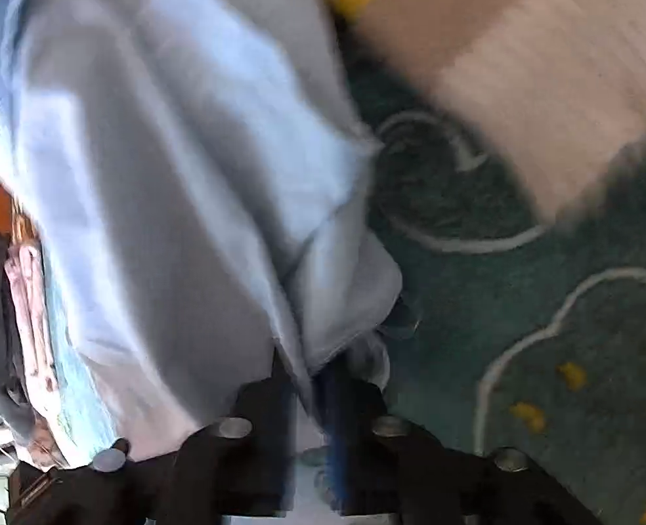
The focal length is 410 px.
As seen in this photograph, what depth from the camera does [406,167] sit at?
0.117m

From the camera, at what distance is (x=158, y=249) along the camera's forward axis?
0.098m

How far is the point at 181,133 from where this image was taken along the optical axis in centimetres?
9.4

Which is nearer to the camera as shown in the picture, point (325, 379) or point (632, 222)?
point (632, 222)

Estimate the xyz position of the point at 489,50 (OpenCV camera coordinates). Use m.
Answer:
(0.043, -0.054, 0.086)

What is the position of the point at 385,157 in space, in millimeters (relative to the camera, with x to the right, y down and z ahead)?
(20, -33, 122)

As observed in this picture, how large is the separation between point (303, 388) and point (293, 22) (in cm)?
9.8

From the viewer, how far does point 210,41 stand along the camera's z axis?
0.285ft

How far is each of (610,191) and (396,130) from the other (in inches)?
2.61

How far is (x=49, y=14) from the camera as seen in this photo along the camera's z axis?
7.8 cm

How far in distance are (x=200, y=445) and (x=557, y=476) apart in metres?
0.097

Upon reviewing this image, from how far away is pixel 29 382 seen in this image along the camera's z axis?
21.30 inches

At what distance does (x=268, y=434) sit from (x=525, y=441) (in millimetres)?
73

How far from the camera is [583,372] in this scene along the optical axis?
0.086 metres

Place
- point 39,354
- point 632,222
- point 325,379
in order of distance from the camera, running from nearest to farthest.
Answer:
1. point 632,222
2. point 325,379
3. point 39,354

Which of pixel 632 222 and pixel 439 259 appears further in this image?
pixel 439 259

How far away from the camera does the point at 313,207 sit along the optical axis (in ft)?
0.309

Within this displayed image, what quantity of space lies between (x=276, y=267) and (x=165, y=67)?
0.062 meters

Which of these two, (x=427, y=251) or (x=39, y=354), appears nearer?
(x=427, y=251)

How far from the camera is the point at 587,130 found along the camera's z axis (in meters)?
0.075

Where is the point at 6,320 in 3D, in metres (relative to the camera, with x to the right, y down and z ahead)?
(-0.541, 0.107, 0.528)

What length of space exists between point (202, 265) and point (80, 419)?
0.544m

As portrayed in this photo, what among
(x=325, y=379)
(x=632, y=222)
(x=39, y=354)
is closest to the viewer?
(x=632, y=222)
